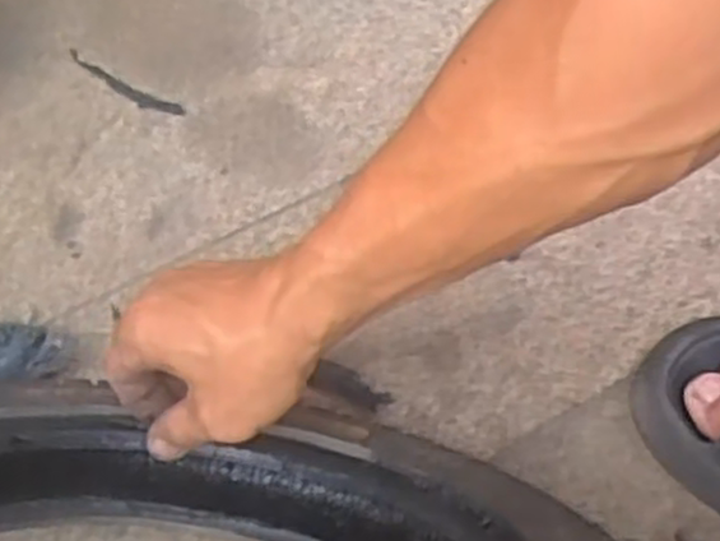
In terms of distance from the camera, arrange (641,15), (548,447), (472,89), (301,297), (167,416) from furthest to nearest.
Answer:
(548,447)
(167,416)
(301,297)
(472,89)
(641,15)

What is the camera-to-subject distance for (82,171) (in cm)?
60.3

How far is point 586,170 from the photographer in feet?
0.985

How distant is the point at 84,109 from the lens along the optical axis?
0.622 meters

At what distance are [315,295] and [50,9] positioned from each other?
39.5 cm

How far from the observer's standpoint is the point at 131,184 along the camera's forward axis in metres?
0.602

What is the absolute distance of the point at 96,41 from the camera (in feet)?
2.121

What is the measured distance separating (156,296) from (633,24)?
231mm

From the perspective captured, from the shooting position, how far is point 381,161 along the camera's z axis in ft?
1.127

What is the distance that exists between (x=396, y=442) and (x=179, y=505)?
10.9 cm

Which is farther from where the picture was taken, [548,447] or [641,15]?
[548,447]

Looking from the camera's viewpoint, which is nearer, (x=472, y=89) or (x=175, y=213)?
(x=472, y=89)

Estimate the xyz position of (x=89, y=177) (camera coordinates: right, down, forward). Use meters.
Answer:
(-0.170, -0.058, 0.602)

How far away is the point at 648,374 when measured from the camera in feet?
1.798

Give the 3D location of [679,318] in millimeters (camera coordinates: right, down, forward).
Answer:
(190, 28, 581)

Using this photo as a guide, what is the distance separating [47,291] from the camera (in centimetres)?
56.4

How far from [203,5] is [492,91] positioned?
0.414m

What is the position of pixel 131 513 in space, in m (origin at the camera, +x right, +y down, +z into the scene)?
(-0.109, 0.116, 0.457)

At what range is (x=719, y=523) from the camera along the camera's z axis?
0.525 m

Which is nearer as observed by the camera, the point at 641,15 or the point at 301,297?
the point at 641,15

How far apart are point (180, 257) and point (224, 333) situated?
0.199m

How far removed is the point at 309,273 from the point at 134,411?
0.441 feet

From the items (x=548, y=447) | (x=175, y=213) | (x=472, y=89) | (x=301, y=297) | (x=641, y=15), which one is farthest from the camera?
(x=175, y=213)
